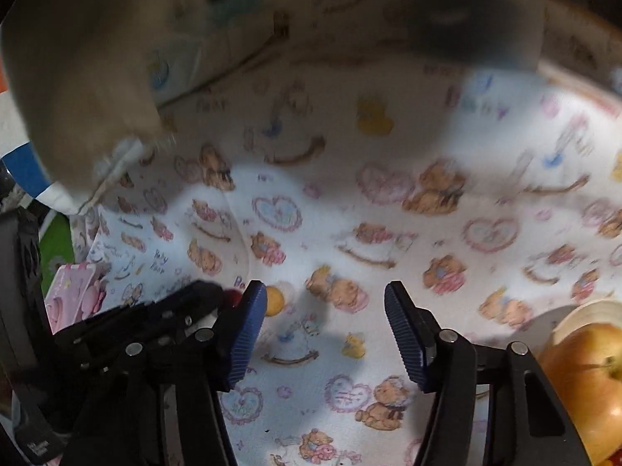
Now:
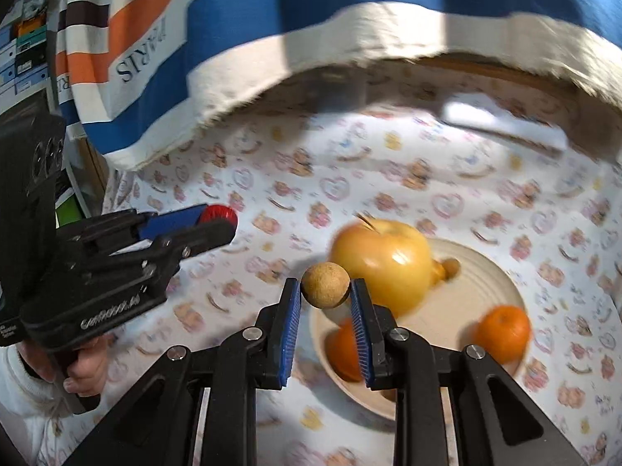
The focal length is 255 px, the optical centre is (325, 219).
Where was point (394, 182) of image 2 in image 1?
[588, 228]
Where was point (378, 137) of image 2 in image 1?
[607, 156]
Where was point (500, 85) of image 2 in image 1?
out of view
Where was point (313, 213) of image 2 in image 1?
[434, 272]
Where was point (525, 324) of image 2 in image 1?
out of view
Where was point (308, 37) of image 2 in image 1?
out of view
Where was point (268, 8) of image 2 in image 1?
out of view
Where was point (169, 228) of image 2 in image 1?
moved
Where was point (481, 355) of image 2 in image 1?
on the gripper
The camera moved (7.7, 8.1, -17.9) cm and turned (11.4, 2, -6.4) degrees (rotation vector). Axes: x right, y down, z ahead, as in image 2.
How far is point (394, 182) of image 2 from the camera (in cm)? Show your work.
Match in image 1: (588, 228)
Lens distortion: too large to triangulate
Depth by eye ≈ 26.8 cm
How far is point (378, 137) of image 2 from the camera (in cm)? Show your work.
Match in image 1: (607, 156)
Lens distortion: too large to triangulate
Depth by eye ≈ 24.5 cm
